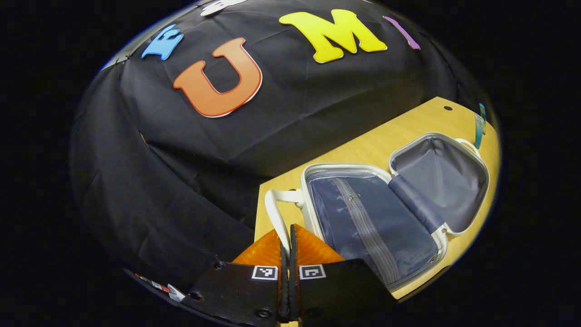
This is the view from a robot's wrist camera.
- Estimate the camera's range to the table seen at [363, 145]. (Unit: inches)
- About 17.6 in.
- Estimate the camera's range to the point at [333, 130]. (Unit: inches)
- About 17.5 in.
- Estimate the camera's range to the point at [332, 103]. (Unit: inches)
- About 15.4 in.
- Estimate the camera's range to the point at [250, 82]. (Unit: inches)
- About 13.4 in.
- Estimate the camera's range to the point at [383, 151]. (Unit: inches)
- About 15.1 in.
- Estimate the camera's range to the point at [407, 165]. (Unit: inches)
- About 11.0 in.
